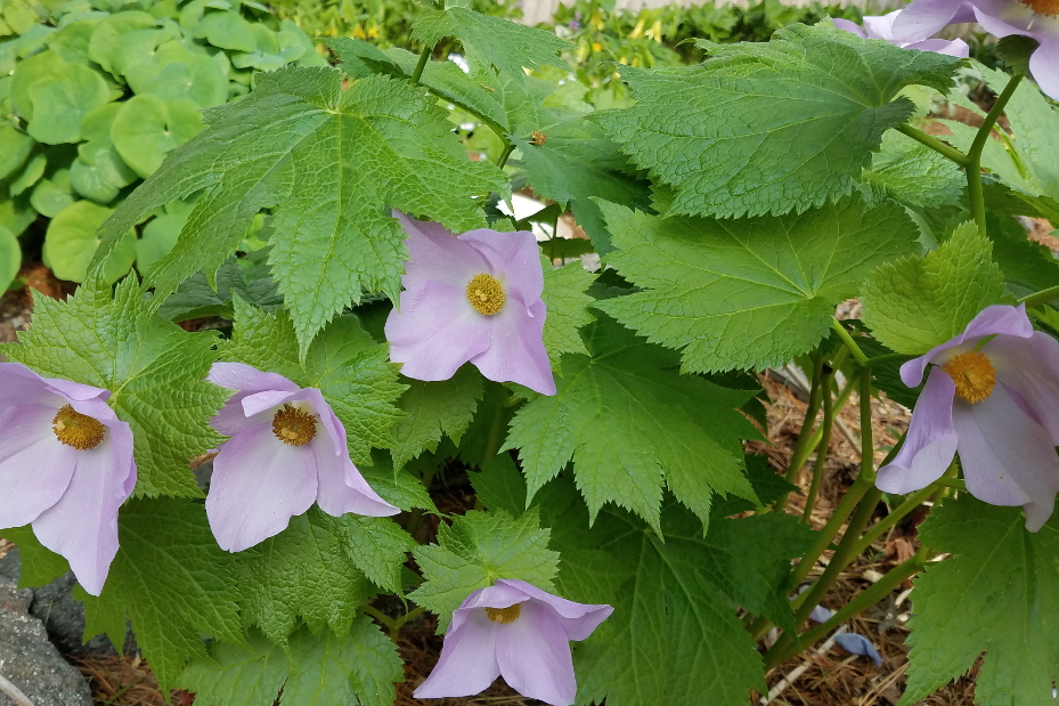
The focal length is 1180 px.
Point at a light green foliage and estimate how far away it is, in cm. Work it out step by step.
Pixel: (315, 186)
Edges: (108, 227), (493, 168)
Span in the image = sqrt((493 - 108)**2 + (227 - 168)**2) = 389 px
True span ~ 13.7 cm
Depth = focal length * true span / span in the image = 1180 * 13.7 / 389 = 41.6 cm
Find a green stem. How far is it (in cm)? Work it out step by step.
Pixel: (853, 607)
Edges: (766, 667), (928, 554)
Span in the image = sqrt((928 - 766)**2 + (667 - 554)**2) = 198 px
True span ~ 8.7 cm
Depth = focal length * true span / span in the image = 1180 * 8.7 / 198 = 51.8 cm
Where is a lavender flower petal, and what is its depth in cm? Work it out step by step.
Pixel: (925, 439)
Edges: (901, 493), (951, 378)
Span in the image = sqrt((951 - 901)**2 + (493 - 378)**2) = 125 px
True span ~ 3.9 cm
Depth = focal length * true span / span in the image = 1180 * 3.9 / 125 = 36.8 cm
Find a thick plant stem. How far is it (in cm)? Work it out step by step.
Pixel: (978, 154)
Edges: (980, 235), (1011, 76)
Span in the image = sqrt((1011 - 980)**2 + (235 - 76)**2) = 162 px
True span ~ 5.9 cm
Depth = focal length * true span / span in the image = 1180 * 5.9 / 162 = 43.0 cm
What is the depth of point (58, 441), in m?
0.415
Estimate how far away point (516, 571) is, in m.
0.432
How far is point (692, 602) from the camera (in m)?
0.504
